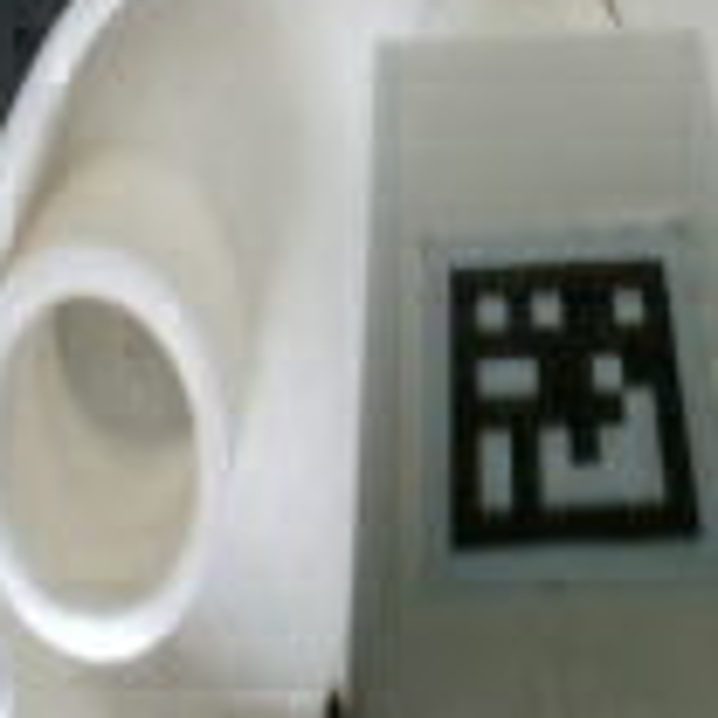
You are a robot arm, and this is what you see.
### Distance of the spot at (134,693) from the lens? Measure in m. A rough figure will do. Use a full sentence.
The spot at (134,693) is at a depth of 0.18 metres.

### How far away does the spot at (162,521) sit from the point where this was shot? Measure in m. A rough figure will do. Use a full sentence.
The spot at (162,521) sits 0.16 metres from the camera.

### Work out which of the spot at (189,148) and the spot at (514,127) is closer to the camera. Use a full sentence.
Of the spot at (189,148) and the spot at (514,127), the camera is closer to the spot at (514,127).

